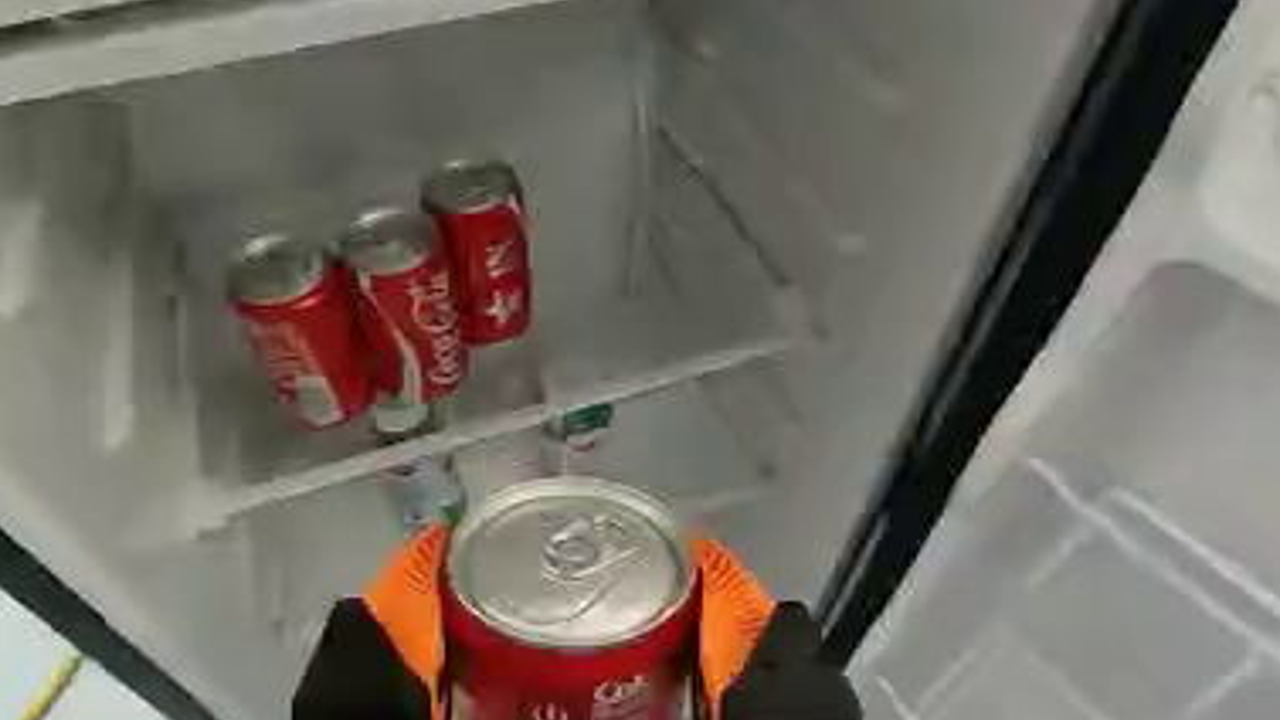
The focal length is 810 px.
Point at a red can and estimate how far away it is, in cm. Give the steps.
Position in the image: (477, 198)
Opposite edges: (462, 161), (515, 333)
Size in the image = sqrt((515 - 462)**2 + (333 - 161)**2) = 180 px
Actual size ~ 10.4 cm
Distance = focal length * actual size / size in the image = 810 * 10.4 / 180 = 46.8 cm
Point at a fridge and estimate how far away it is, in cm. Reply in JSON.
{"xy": [1020, 28], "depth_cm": 30.6}
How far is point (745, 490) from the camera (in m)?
0.660
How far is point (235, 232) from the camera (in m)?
0.610
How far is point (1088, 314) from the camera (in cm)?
27.7
